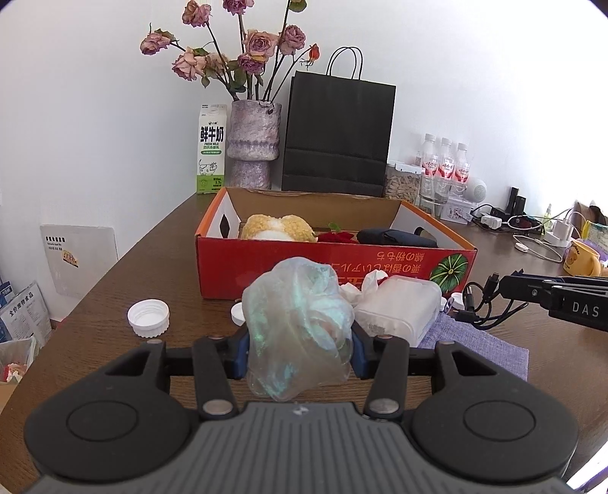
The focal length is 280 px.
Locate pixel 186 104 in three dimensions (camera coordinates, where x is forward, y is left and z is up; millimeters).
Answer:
(677, 328, 425)

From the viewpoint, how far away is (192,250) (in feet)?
1.276

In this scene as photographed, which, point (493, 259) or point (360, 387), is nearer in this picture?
point (360, 387)

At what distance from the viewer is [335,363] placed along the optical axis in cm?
11.2

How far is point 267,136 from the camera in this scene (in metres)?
0.630

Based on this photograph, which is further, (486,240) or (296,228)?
(486,240)

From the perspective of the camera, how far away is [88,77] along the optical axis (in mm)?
590

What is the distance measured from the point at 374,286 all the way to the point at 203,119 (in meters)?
0.594

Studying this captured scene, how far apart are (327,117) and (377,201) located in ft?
0.899

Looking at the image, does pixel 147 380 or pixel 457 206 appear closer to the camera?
pixel 147 380

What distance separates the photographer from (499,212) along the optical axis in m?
0.786

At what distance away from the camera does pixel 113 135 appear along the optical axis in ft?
2.264

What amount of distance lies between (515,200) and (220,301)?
1014 mm

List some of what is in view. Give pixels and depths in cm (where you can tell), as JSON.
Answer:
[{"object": "purple cloth", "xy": [483, 346], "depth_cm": 24.4}, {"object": "milk carton", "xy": [211, 149], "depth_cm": 64.8}, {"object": "crumpled iridescent plastic bag", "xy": [296, 315], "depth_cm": 11.2}, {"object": "red cardboard box", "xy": [334, 263]}, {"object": "black paper bag", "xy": [338, 133], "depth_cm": 63.9}, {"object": "white wipes pack", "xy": [398, 307], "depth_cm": 22.8}]

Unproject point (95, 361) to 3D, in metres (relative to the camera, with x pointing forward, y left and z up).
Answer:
(0.183, 0.176, -0.091)

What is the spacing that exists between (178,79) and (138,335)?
2.423 ft

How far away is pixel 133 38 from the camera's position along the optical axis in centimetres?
56.1

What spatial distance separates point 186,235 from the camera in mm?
440
